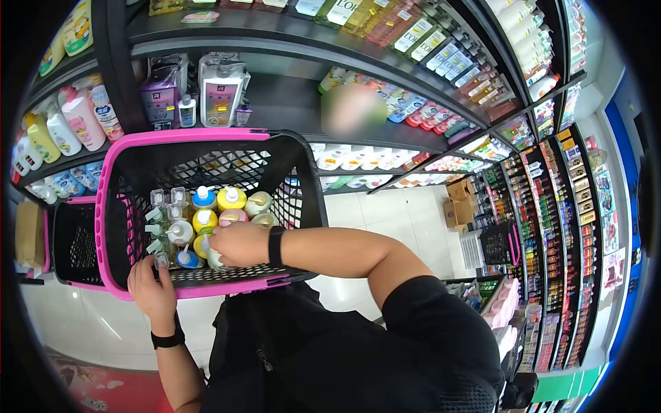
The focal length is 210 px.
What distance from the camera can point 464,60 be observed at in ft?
1.631

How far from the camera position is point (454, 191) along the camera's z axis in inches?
89.56

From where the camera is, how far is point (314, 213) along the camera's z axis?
523 mm

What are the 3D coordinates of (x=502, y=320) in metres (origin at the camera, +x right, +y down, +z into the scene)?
(1.144, 0.787, 0.895)

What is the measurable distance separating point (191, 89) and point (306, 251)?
1.681ft

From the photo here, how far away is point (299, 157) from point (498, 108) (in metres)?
1.167

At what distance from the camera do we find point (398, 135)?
1.003m

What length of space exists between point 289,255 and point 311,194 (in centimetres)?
23.7

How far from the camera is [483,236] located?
2.124m

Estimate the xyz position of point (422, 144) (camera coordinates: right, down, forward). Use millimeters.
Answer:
(526, -337, 1112)

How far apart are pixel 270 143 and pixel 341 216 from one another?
3.801 feet

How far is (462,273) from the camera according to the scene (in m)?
2.308

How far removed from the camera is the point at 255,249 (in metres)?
0.316

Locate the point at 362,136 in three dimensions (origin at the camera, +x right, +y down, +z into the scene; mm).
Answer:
(140, -301, 917)

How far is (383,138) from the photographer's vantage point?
969 mm

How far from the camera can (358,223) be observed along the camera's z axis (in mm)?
1678
